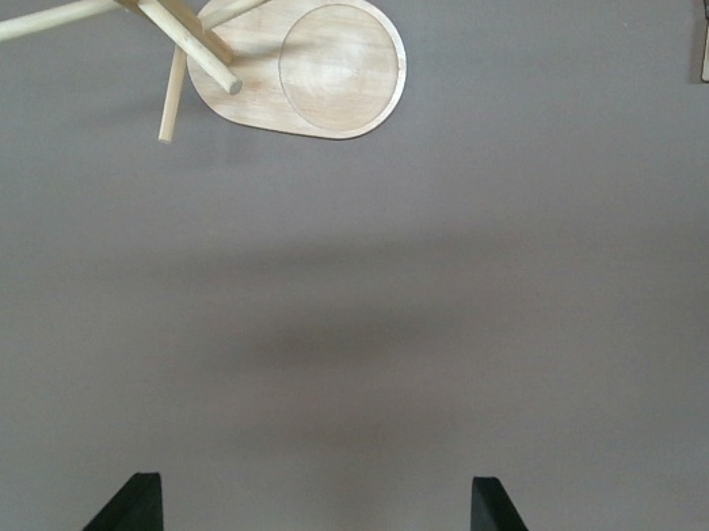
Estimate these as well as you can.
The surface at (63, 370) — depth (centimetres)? 60 cm
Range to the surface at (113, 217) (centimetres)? 56 cm
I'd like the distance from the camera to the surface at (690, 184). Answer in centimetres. 58 cm
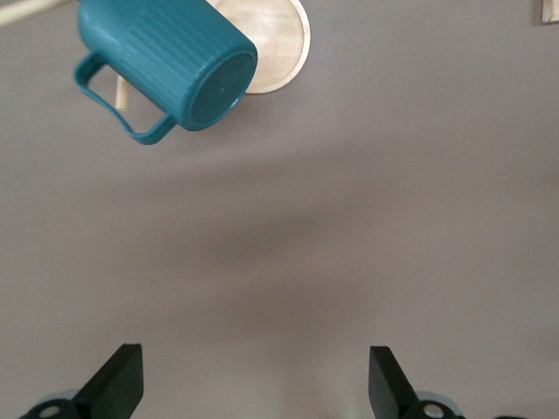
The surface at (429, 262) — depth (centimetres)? 59 cm
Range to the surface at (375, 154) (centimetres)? 54 cm
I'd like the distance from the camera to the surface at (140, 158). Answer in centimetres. 52 cm
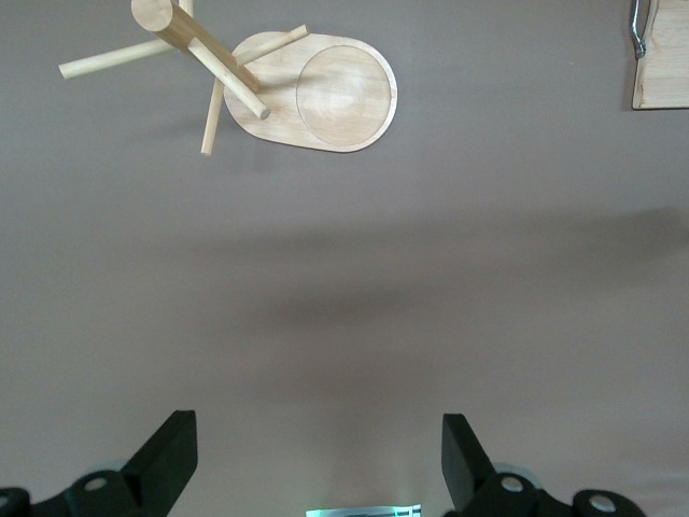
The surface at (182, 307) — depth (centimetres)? 60 cm
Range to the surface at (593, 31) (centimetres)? 52 cm
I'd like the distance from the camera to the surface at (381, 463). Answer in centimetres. 68 cm
